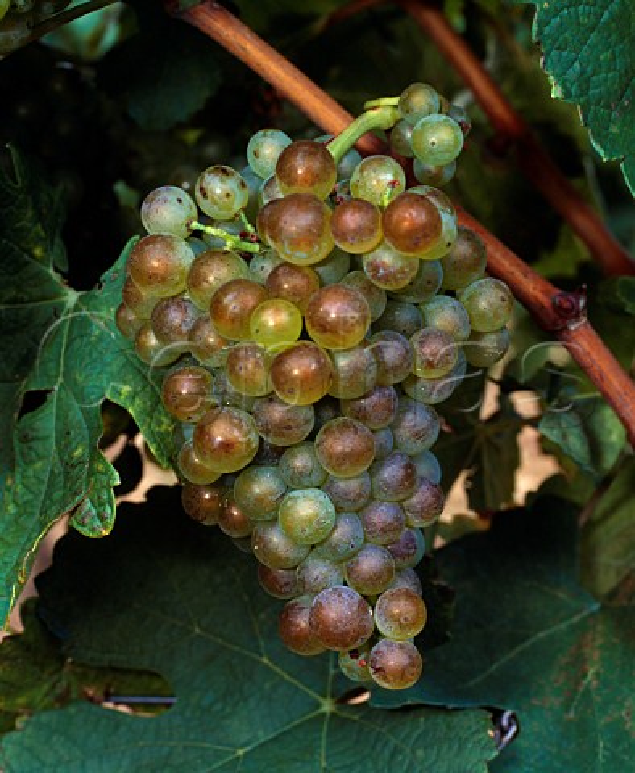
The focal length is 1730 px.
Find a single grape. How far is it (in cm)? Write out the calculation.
Position in the image: (160, 264)
Endpoints: (139, 289), (184, 240)
Apparent span = sqrt((184 - 139)^2 + (289 - 240)^2) = 67 px
Actual span ≈ 1.5 cm
Distance = focal length * actual span / apparent span = 1730 * 1.5 / 67 = 38.7 cm
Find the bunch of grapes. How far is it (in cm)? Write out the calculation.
Position in the image: (319, 364)
Endpoints: (315, 142), (353, 678)
Apparent span = sqrt((353 - 315)^2 + (678 - 142)^2) = 537 px
Actual span ≈ 12.4 cm
Distance = focal length * actual span / apparent span = 1730 * 12.4 / 537 = 39.9 cm
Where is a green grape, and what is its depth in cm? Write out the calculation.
Position in the image: (297, 227)
Endpoints: (265, 205), (329, 250)
Apparent span = sqrt((329 - 265)^2 + (250 - 205)^2) = 78 px
Actual span ≈ 1.7 cm
Distance = focal length * actual span / apparent span = 1730 * 1.7 / 78 = 37.7 cm
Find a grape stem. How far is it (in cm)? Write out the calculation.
Position in the image: (228, 237)
Endpoints: (189, 223), (261, 250)
Apparent span = sqrt((261 - 189)^2 + (250 - 223)^2) = 77 px
Actual span ≈ 1.8 cm
Distance = focal length * actual span / apparent span = 1730 * 1.8 / 77 = 40.4 cm
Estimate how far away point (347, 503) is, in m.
0.399
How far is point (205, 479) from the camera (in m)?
0.408
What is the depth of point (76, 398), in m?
0.465
